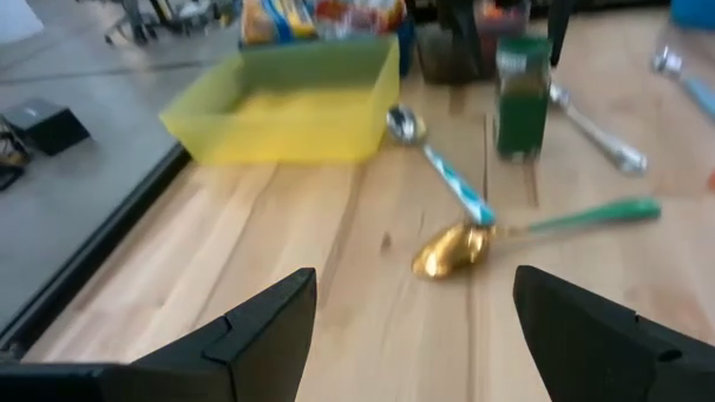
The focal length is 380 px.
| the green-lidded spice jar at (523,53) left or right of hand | Right. |
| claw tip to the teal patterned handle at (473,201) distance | 9.0 inches. |
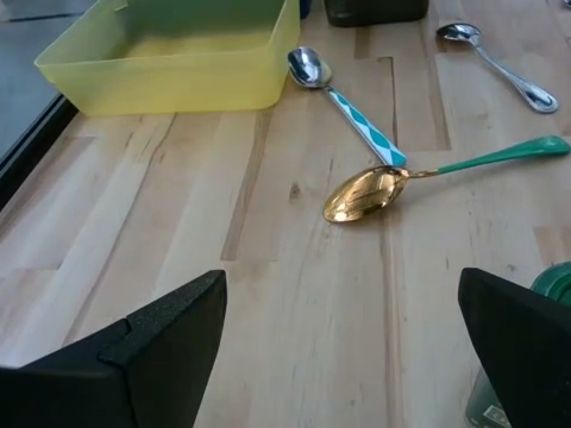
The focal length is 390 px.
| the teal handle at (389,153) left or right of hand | Right. |
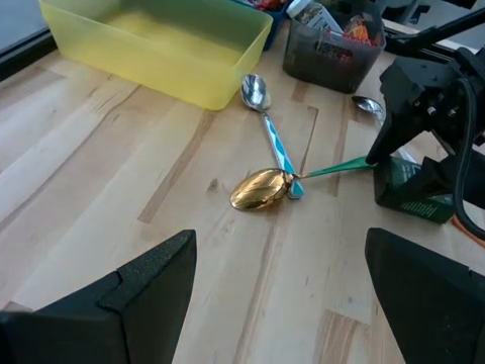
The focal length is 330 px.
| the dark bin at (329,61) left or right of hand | Right. |
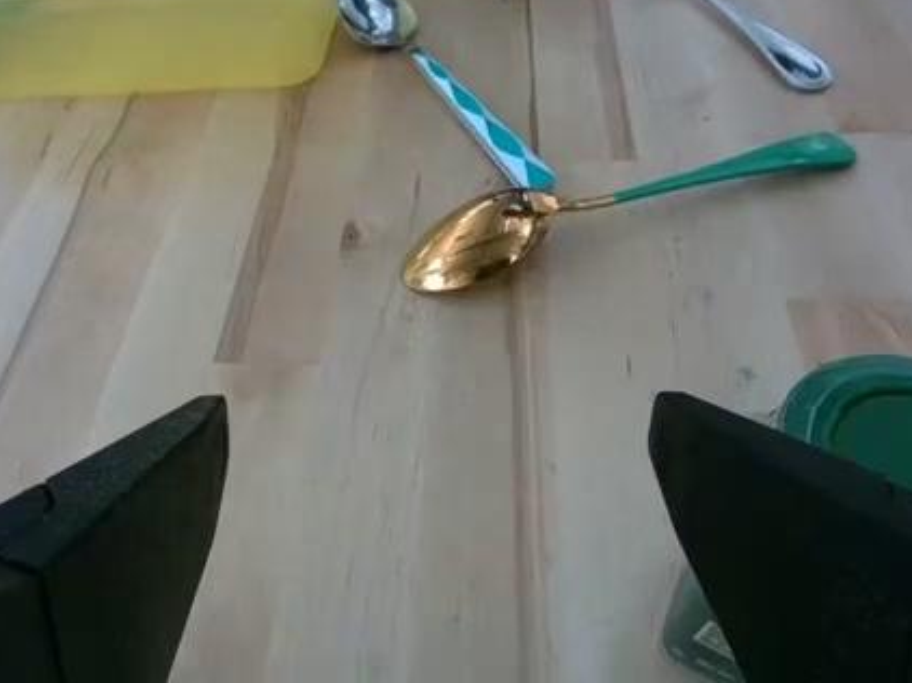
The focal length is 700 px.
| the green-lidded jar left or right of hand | Right. |
